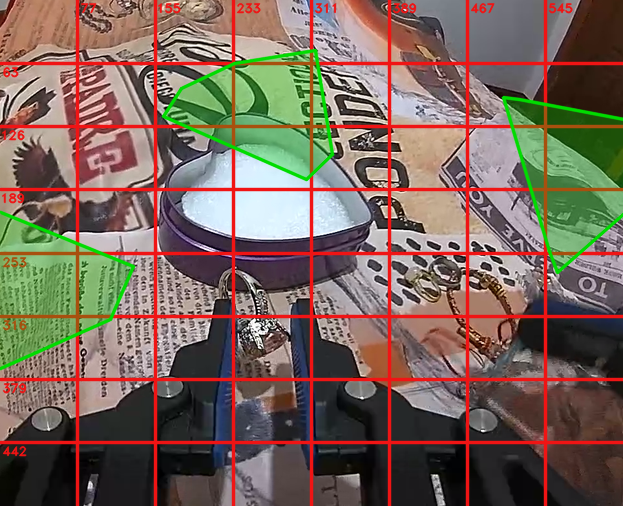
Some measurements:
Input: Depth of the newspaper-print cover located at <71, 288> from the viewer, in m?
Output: 0.163m
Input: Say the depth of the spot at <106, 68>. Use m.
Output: 0.257m
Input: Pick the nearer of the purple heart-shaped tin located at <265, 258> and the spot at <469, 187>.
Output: The purple heart-shaped tin located at <265, 258>
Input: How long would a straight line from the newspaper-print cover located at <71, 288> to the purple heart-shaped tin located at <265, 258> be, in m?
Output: 0.095m
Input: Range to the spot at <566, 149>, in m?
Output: 0.392m
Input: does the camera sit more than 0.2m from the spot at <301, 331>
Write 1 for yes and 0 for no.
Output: 0
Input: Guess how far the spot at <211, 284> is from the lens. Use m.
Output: 0.181m
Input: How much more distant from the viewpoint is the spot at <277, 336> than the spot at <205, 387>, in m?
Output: 0.051m
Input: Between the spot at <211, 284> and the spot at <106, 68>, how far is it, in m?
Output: 0.210m
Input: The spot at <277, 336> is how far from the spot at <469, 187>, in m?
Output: 0.233m
